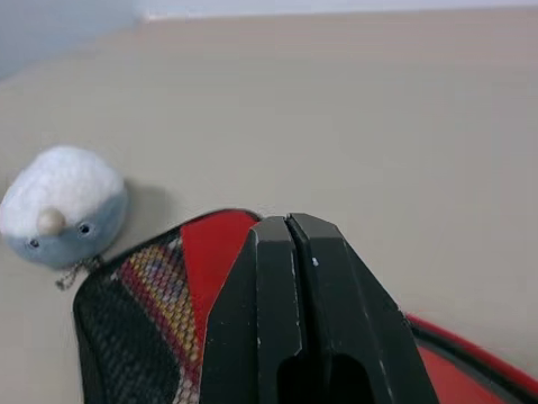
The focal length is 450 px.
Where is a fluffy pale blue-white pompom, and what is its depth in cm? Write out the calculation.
Pixel: (63, 211)
Opposite edges: (19, 254), (107, 166)
Apparent size = √((107 - 19)² + (254 - 166)²) = 124 px
Physical size ≈ 7.1 cm
Depth = focal length · physical size / apparent size = 450 · 7.1 / 124 = 25.8 cm
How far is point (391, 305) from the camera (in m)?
0.07
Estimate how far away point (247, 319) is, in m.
0.07
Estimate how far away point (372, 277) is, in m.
0.07
